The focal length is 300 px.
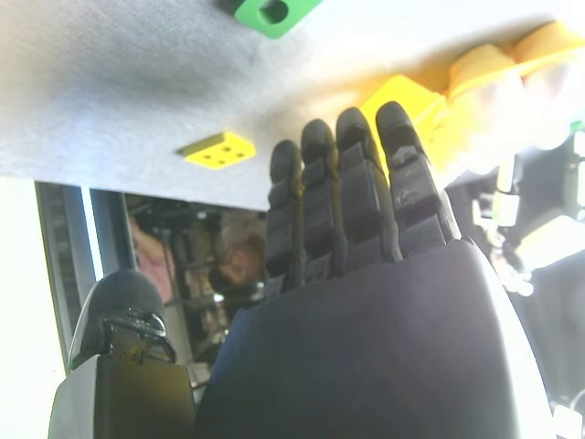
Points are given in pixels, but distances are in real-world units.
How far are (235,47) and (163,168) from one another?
136 mm

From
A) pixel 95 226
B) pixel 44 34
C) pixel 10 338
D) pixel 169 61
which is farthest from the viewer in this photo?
pixel 95 226

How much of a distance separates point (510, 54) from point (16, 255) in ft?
1.534

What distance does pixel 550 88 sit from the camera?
0.168 meters

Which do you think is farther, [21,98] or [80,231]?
[80,231]

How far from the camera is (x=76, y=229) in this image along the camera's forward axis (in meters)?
0.360

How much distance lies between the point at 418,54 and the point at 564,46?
7.7cm

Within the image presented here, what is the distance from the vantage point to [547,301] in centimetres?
60.8

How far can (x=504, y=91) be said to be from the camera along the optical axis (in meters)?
0.171

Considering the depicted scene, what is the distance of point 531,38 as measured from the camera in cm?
17.1

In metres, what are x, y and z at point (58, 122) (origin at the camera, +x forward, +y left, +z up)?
(0.148, 0.127, 0.056)

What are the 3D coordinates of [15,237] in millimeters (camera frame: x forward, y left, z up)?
(311, 315, -4)

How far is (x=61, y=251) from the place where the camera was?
34.3 cm

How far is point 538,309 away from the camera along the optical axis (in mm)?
615

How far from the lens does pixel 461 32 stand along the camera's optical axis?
0.159 meters

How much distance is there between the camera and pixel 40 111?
5.38 inches

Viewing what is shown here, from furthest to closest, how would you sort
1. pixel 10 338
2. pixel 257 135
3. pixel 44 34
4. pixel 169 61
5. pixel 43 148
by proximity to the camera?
pixel 10 338, pixel 257 135, pixel 43 148, pixel 169 61, pixel 44 34

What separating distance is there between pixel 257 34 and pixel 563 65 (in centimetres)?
16.6

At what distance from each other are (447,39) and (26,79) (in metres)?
0.198

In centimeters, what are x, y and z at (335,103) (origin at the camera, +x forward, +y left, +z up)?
(20.0, -1.5, 8.6)

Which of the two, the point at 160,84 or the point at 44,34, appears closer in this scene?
the point at 44,34

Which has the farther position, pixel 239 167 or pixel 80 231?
pixel 80 231

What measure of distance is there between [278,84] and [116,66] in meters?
0.076
